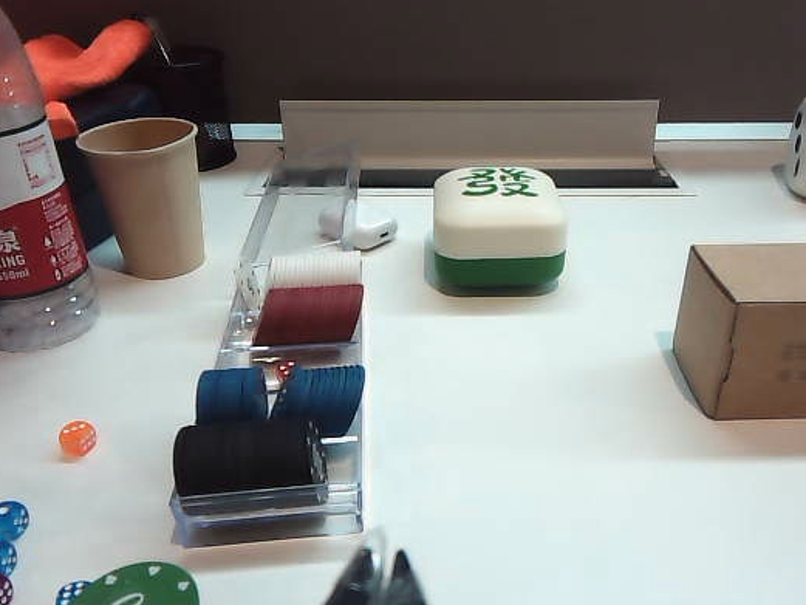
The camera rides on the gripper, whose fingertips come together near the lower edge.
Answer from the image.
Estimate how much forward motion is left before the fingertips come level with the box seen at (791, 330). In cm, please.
21.7 centimetres
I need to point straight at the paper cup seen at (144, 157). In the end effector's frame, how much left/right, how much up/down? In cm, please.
left 18.1 centimetres / down 5.6 centimetres
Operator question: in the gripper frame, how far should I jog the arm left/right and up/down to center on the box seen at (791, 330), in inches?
right 6.6 inches / down 3.7 inches
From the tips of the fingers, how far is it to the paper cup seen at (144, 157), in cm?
40.3 centimetres
